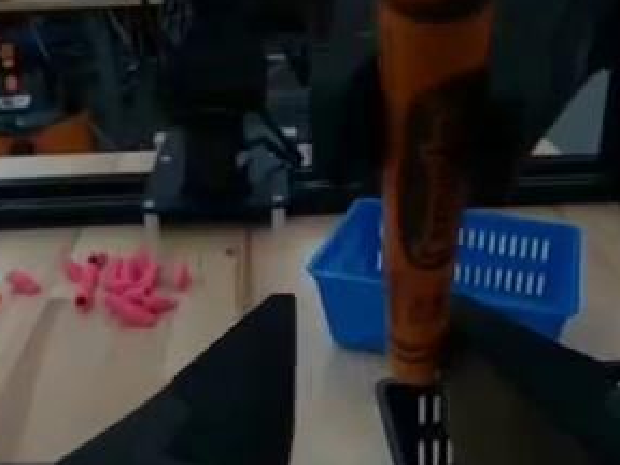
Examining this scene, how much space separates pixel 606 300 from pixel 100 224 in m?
0.409

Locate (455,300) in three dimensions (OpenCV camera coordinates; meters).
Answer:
(0.021, 0.010, 0.101)

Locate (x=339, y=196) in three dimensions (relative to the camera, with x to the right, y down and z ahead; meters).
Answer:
(0.026, -0.032, 0.612)

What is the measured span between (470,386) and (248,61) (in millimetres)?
479

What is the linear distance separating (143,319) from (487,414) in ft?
1.326

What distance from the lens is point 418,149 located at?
0.216 feet

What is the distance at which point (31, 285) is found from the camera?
1.673 feet

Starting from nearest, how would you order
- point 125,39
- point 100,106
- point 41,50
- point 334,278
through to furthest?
point 334,278 < point 41,50 < point 100,106 < point 125,39

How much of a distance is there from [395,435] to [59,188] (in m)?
0.454

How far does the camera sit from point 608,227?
1.915 ft

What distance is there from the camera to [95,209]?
60.4 centimetres

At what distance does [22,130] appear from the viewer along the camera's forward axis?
7.269 ft

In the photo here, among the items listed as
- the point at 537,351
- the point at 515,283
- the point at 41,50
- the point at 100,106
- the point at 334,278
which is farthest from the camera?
the point at 100,106

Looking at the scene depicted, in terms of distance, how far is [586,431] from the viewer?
64 mm

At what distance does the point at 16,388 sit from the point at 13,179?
0.306 m

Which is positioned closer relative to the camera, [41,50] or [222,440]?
[222,440]

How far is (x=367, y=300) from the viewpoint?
1.339 feet

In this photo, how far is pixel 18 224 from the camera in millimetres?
602

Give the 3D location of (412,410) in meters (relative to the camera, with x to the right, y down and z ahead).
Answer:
(0.047, 0.082, 0.325)

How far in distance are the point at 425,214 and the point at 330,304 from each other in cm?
34.9

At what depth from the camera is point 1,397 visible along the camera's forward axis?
0.406m

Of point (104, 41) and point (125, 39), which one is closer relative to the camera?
point (104, 41)
